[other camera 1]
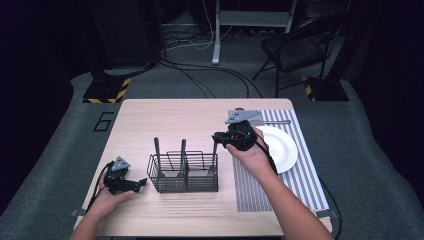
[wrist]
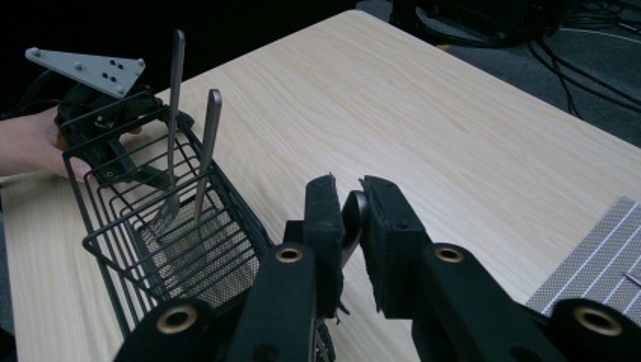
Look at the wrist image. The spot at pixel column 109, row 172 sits 32.7cm from the camera.
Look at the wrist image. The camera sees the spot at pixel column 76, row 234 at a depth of 34.4cm.
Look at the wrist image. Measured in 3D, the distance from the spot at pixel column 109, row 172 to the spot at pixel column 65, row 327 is 14.4cm.
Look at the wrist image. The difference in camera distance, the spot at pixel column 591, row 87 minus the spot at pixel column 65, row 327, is 105.3cm.
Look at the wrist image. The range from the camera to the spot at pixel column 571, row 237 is 29.8cm.
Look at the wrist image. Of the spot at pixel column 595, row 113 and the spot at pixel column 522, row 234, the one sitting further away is the spot at pixel column 595, row 113.
